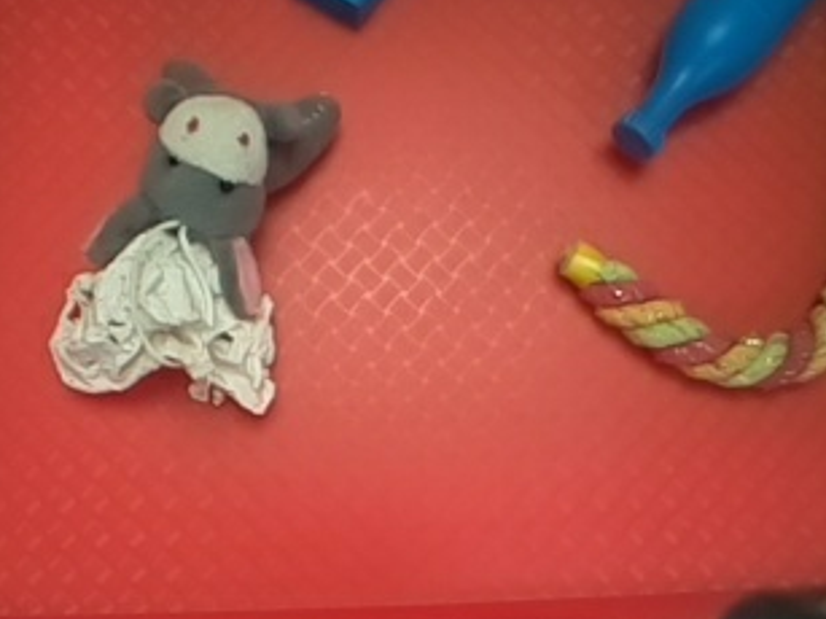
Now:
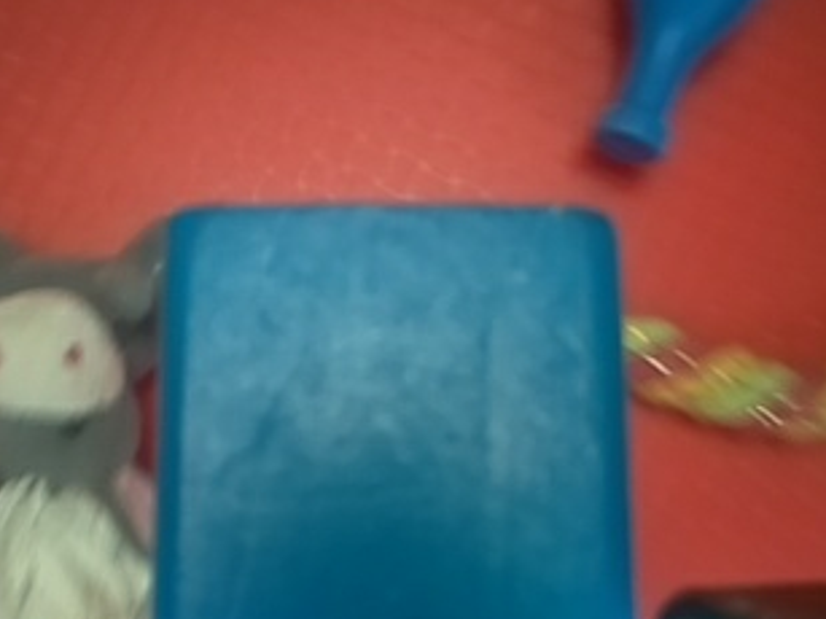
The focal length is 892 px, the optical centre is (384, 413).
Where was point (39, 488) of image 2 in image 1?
[180, 232]
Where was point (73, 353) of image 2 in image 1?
[244, 139]
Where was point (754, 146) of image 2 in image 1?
[725, 181]
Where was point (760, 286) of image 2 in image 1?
[704, 274]
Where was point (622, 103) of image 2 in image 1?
[638, 111]
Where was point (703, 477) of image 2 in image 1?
[628, 392]
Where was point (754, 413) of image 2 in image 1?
[675, 349]
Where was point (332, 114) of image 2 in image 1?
[446, 73]
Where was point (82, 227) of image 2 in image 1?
[256, 93]
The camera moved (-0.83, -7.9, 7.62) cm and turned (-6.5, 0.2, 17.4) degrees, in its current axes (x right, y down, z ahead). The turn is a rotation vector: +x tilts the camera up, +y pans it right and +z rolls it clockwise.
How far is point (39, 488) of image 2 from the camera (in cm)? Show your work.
Match in image 1: (180, 232)
Lens distortion: small
With the camera's turn undone = (180, 232) rotated by (6.5, -0.2, -17.4) degrees = (110, 198)
Disparity in y = 198 − 488 = -290 px
Pixels from centre = 198 − 413 = -215 px
Depth = (focal length × move down − pixels from centre × move ahead) ÷ disparity = (892 × (-7.9) − (-215) × 7.62) ÷ (-290) = (-7046.8 − (-1638.3)) ÷ (-290) = -5408.5 ÷ (-290) = 18.6 cm
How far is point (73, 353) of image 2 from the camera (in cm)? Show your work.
Match in image 1: (244, 139)
Lens distortion: small
With the camera's turn undone = (244, 139) rotated by (6.5, -0.2, -17.4) degrees = (141, 83)
Disparity in y = 83 − 353 = -270 px
Pixels from centre = 83 − 413 = -330 px
Depth = (focal length × move down − pixels from centre × move ahead) ÷ disparity = (892 × (-7.9) − (-330) × 7.62) ÷ (-270) = (-7046.8 − (-2514.6)) ÷ (-270) = -4532.2 ÷ (-270) = 16.8 cm
